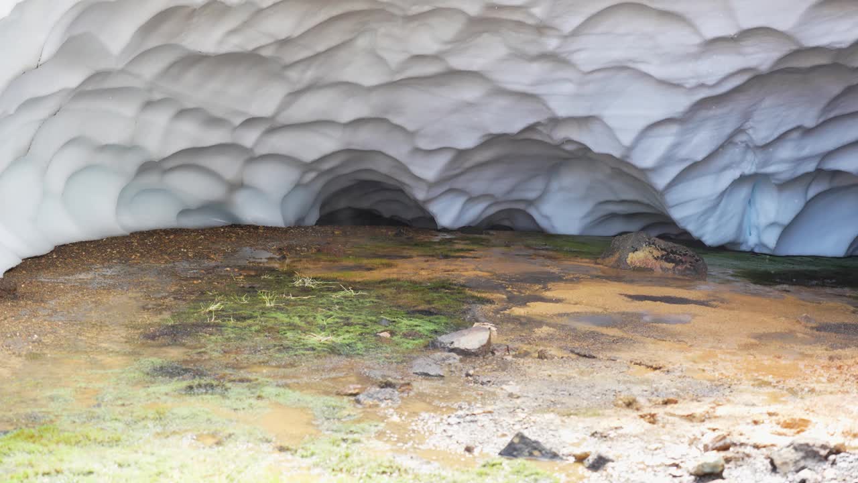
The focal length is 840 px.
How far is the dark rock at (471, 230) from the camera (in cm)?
810.9
